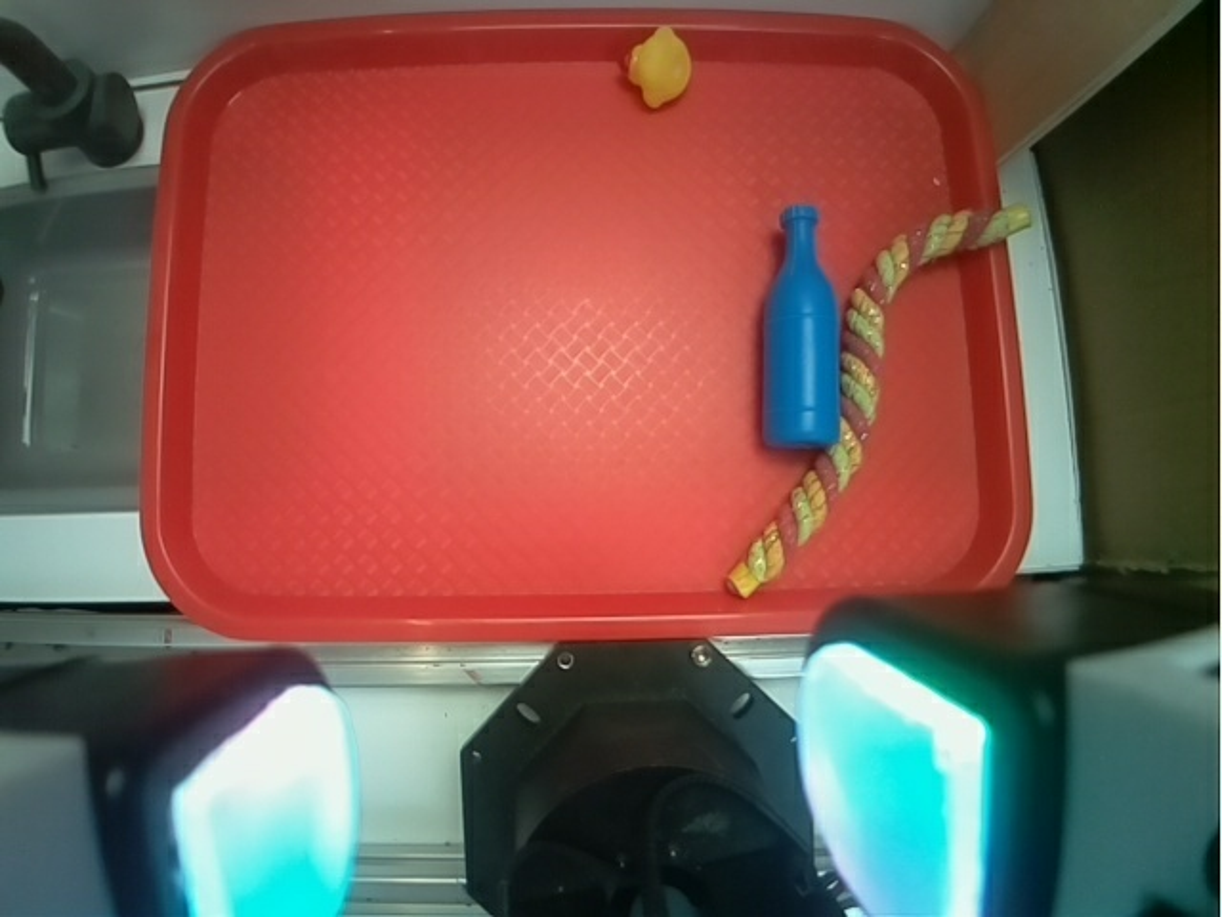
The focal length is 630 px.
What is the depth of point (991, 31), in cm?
27.7
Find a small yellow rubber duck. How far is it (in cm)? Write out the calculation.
Pixel: (659, 65)
Edge pixels: (643, 42), (681, 97)
Size in the image = sqrt((681 - 643)**2 + (97 - 42)**2) = 67 px
True size ~ 3.1 cm
Distance from the camera = focal length * true size / size in the image = 630 * 3.1 / 67 = 29.1 cm
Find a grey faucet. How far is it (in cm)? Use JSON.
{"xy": [67, 106], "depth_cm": 26.9}
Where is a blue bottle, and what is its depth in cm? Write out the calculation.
Pixel: (800, 333)
Edge pixels: (800, 205), (800, 447)
Size in the image = 447 - 205 = 242 px
True size ~ 10.7 cm
Distance from the camera = focal length * true size / size in the image = 630 * 10.7 / 242 = 27.9 cm
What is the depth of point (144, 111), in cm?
30.3
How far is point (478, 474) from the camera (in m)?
0.287
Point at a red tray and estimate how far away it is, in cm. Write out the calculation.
Pixel: (478, 344)
Edge pixels: (150, 328), (1013, 321)
Size in the image = sqrt((1013 - 150)**2 + (328 - 321)**2) = 863 px
True size ~ 39.4 cm
Distance from the camera = focal length * true size / size in the image = 630 * 39.4 / 863 = 28.8 cm
